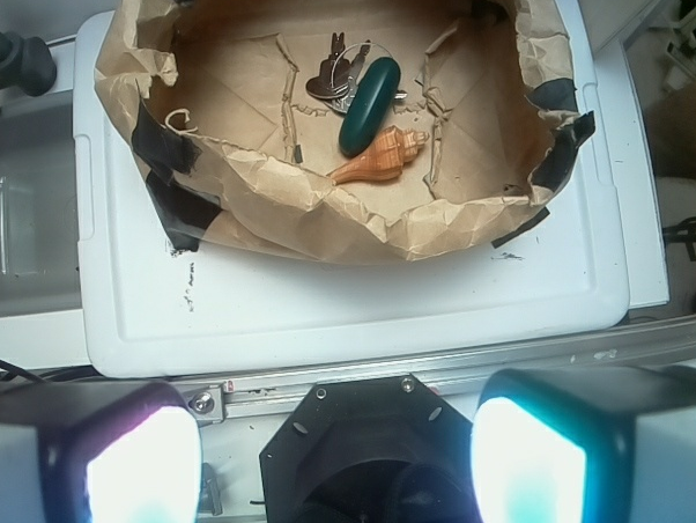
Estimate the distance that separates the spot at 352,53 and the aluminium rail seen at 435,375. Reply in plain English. Roughly 25.1 cm in a straight line.
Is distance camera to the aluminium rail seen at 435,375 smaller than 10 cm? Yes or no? No.
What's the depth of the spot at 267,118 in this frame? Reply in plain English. Its depth is about 28.3 cm.
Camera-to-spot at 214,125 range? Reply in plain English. 27.8 cm from the camera.
